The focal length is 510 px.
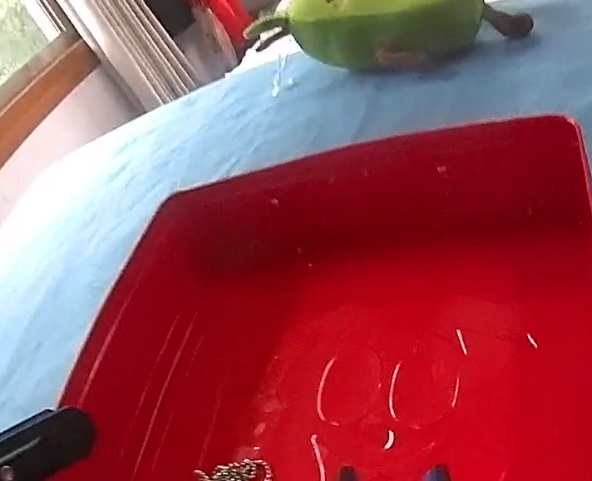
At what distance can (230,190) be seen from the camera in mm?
310

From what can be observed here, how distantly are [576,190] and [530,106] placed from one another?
0.132 metres

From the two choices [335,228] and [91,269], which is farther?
[91,269]

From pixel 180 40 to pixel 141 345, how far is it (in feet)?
7.148

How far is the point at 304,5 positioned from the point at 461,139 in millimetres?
295

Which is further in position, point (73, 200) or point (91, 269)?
point (73, 200)

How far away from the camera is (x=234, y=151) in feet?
1.617

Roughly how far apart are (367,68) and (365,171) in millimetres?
241

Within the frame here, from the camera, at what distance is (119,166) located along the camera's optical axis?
25.91 inches

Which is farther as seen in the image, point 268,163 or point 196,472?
point 268,163

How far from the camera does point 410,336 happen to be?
0.245 m

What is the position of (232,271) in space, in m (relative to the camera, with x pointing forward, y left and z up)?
(0.348, 0.043, -0.020)

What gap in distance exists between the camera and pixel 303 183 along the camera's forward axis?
291 millimetres

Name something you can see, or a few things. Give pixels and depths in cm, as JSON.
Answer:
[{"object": "red tray", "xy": [240, 324], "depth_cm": 31.3}, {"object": "green avocado plush", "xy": [390, 7], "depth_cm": 41.2}]

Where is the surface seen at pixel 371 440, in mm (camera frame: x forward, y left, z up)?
(214, -33, -89)

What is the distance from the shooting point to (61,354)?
404mm

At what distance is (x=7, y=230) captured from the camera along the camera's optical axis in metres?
0.801

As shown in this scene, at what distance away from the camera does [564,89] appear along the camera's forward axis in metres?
0.330
